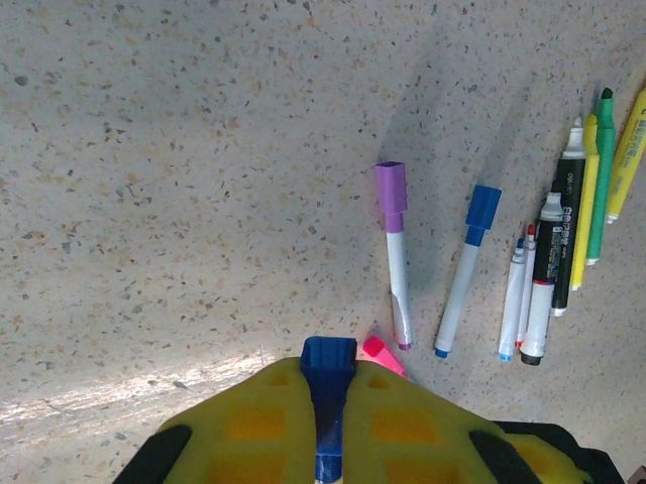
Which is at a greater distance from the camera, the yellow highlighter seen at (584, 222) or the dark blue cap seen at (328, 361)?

The yellow highlighter

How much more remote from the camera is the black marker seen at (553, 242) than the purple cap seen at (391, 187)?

6.8 cm

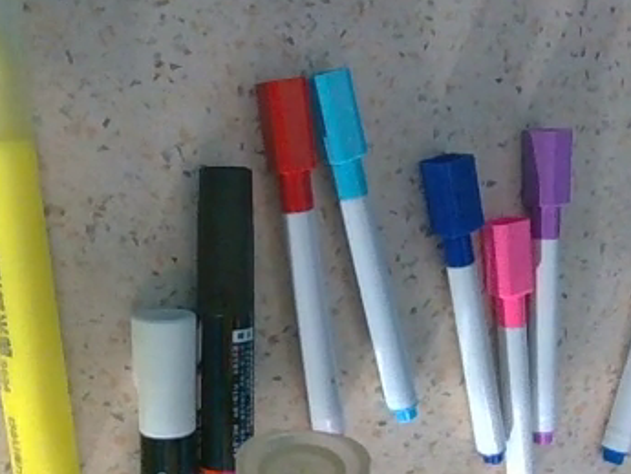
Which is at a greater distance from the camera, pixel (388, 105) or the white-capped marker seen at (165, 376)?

Pixel (388, 105)

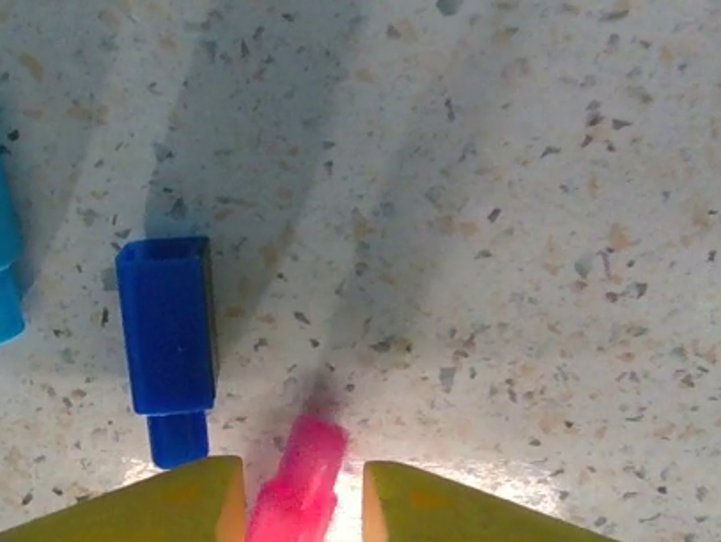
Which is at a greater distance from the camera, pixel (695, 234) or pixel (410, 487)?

Pixel (695, 234)

